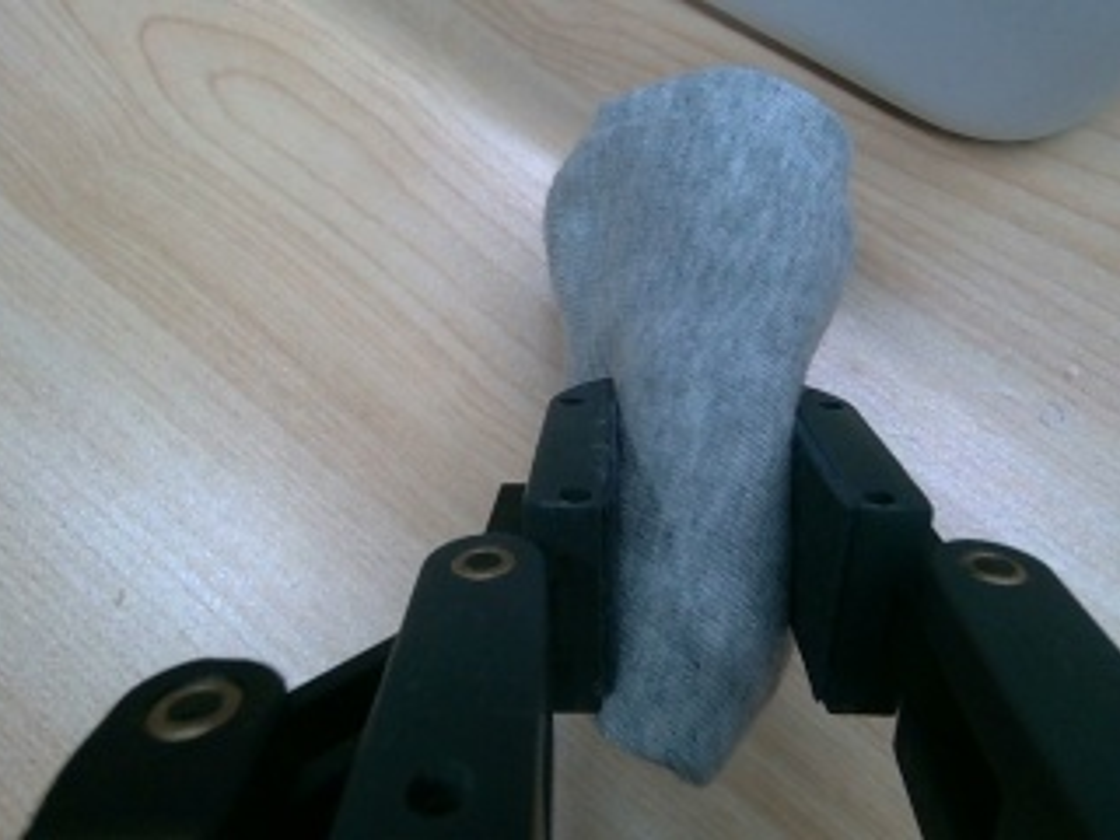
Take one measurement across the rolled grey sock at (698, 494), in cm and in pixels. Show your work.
Physical size ≈ 8.4 cm
Opposite edges: (698, 71), (698, 782)
Size in the image = 782 − 71 = 711 px
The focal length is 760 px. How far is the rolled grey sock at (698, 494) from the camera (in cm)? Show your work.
Depth = focal length × physical size ÷ size in the image = 760 × 8.4 ÷ 711 = 9.0 cm
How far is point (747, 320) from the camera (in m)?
0.090
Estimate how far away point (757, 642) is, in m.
0.086
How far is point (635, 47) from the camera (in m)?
0.162
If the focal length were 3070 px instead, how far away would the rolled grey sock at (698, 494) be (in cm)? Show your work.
Depth = focal length × physical size ÷ size in the image = 3070 × 8.4 ÷ 711 = 36.3 cm
